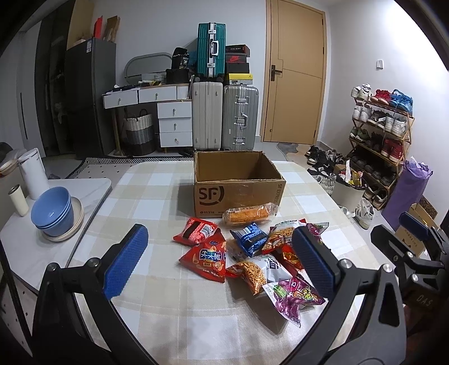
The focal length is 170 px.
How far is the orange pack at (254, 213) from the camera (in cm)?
46.1
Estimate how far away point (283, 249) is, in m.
0.33
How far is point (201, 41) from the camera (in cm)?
186.1
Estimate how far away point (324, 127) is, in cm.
307.9
